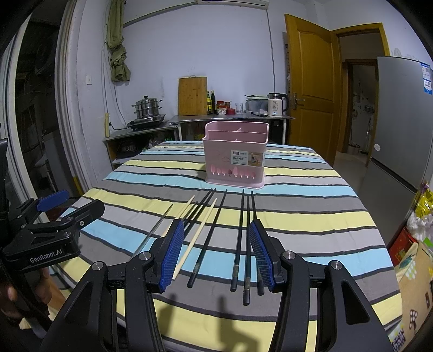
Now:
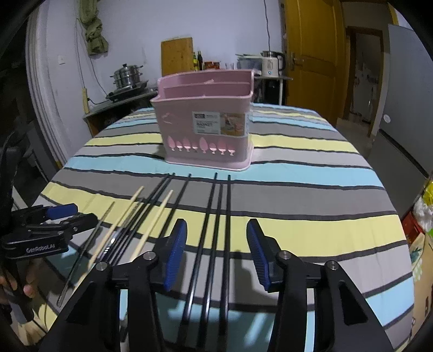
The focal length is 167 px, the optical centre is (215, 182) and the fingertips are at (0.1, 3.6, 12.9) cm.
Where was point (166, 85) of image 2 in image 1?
[209, 129]
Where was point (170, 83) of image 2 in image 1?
[211, 127]
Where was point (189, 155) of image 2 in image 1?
[224, 177]
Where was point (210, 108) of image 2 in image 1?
[242, 149]
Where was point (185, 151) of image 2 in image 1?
[222, 175]
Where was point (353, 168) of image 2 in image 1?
[333, 186]
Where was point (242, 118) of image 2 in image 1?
[261, 155]
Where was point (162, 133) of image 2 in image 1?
[206, 162]
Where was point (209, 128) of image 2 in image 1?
[241, 161]
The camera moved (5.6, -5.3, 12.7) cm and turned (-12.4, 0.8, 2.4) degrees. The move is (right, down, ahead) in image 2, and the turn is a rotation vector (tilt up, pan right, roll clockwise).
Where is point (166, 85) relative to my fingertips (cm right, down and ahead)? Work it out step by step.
Same point in image 1: (209, 129)
Lens distortion: too large to triangulate
Estimated depth: about 23.9 cm
Right of the camera: about -8.3 cm
Down from the camera: about -16.2 cm
From the fingertips = (right, down, depth) - fingertips = (-8.3, -16.2, 23.9) - (0.1, 3.6, 12.9) = (-8.4, -19.8, 11.0) cm
Between the fingers? no
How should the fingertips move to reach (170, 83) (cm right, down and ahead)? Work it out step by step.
Same point in image 1: (211, 127)
Lens distortion: too large to triangulate
Estimated depth: about 24.6 cm
Right of the camera: about -7.8 cm
Down from the camera: about -17.1 cm
From the fingertips = (right, down, depth) - fingertips = (-7.8, -17.1, 24.6) - (0.1, 3.6, 12.9) = (-7.9, -20.7, 11.7) cm
Between the fingers? no
